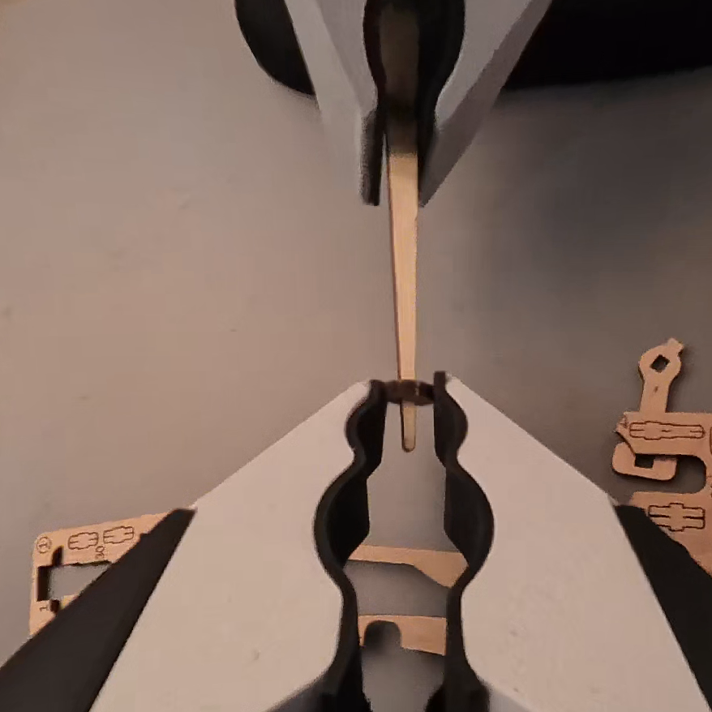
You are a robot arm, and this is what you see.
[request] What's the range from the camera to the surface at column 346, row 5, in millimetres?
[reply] Around 134 millimetres.
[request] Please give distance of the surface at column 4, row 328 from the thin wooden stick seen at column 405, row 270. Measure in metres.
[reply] I get 0.154 metres.
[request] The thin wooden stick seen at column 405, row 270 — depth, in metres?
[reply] I'd say 0.145 metres.
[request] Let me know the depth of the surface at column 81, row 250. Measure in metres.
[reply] The surface at column 81, row 250 sits about 0.234 metres away.
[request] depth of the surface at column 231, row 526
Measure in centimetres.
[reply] The surface at column 231, row 526 sits about 9.2 centimetres away.
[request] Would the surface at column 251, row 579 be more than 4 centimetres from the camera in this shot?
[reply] yes
